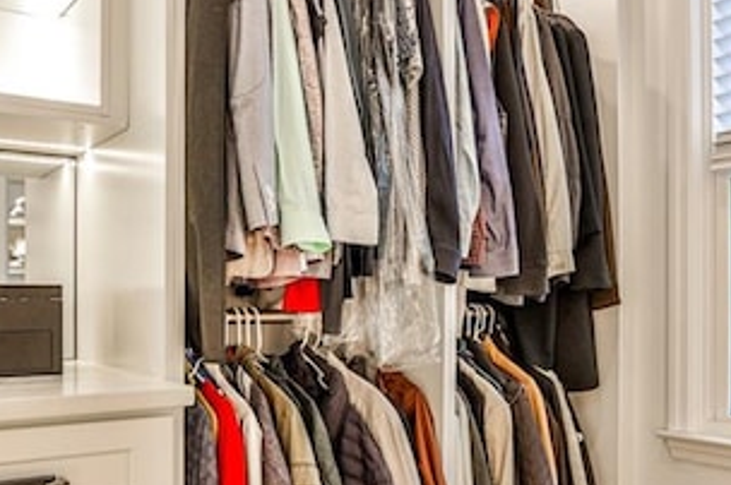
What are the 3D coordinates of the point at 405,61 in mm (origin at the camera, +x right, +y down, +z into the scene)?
(77, -355, 1585)

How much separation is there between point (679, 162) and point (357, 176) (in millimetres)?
1011

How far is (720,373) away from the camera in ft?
6.40

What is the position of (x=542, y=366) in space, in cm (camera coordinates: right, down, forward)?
(46, 33, 202)

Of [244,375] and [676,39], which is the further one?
[676,39]

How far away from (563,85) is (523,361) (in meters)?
0.71

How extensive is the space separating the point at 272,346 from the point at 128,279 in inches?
21.1

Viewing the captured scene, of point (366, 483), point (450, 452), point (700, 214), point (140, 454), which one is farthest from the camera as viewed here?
point (700, 214)

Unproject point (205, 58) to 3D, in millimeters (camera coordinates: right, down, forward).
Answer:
(-266, -299, 1304)

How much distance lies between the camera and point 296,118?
4.49 feet

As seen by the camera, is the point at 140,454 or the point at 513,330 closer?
the point at 140,454

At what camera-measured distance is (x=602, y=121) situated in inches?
84.6

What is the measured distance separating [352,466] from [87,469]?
0.49 m

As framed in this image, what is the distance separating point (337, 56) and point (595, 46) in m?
0.99

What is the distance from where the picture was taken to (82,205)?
1607 millimetres

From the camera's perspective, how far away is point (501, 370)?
6.22ft

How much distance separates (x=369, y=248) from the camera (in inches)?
59.9

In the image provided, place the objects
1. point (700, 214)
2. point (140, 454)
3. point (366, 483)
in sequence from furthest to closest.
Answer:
1. point (700, 214)
2. point (366, 483)
3. point (140, 454)

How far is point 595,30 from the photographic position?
7.15ft

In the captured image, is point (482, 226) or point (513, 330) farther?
point (513, 330)

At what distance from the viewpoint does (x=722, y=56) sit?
2.01 metres

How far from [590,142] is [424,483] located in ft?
3.23

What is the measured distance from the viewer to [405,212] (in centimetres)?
154
